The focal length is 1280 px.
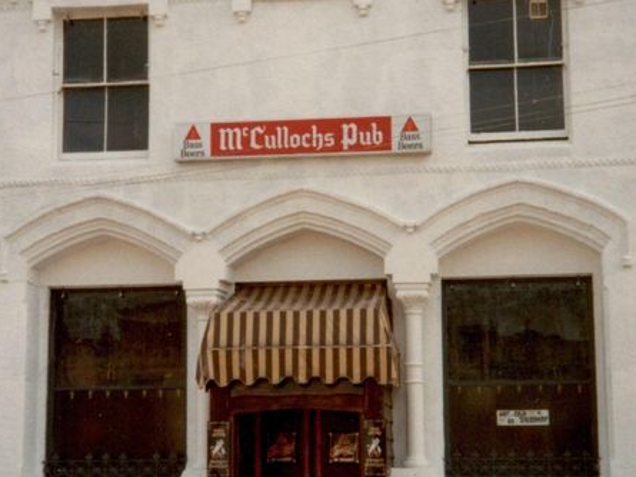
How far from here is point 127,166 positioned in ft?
49.3

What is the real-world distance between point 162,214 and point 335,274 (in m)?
2.11

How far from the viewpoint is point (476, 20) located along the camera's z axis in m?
14.9

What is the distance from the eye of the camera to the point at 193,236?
14.6m

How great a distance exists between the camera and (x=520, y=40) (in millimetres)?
14776

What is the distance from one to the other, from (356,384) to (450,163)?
281 centimetres

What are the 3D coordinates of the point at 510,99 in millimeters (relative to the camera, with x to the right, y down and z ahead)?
(2224, -1606, 14673)

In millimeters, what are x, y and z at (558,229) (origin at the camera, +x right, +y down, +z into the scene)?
(2676, -104, 14175)

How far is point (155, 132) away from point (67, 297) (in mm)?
2268

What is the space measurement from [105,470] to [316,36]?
18.5 ft

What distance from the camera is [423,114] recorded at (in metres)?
14.5

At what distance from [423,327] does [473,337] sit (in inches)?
23.8

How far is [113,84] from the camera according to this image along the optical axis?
50.4 feet

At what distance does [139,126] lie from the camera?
15319mm

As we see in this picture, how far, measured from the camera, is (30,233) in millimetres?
15018

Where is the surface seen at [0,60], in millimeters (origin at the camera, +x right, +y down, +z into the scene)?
(-3809, -2137, 15377)

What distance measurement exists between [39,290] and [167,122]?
2540mm

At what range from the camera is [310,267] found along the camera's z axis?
48.4ft
